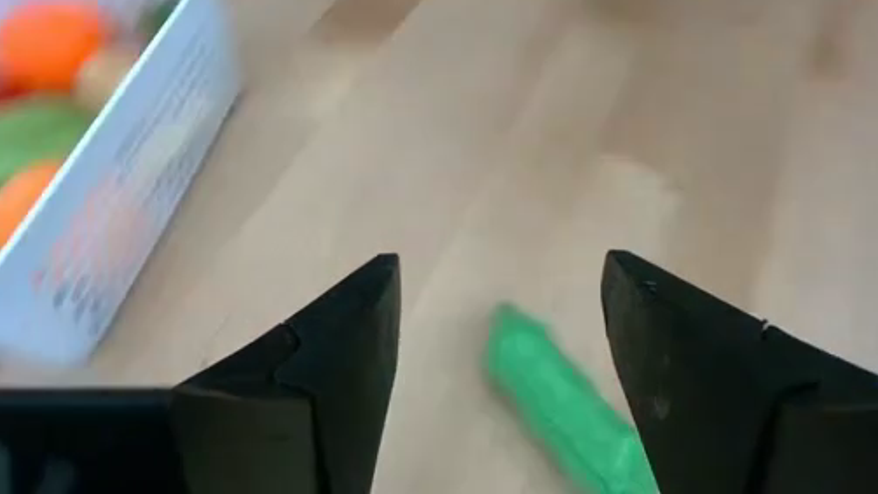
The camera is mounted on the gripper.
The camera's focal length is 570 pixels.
With respect to the gripper, is the vegetable at pixel (568, 411) located on the left or on the right?
a. right
b. left
a
Measured only along the gripper's pointing direction, how far away from the fingertips is the vegetable at pixel (568, 411)?
a. 7 cm
b. 13 cm
a
Check the wrist cam and decide if the hand goes up or down to aim at the vegetable at pixel (568, 411).
a. up
b. down
b
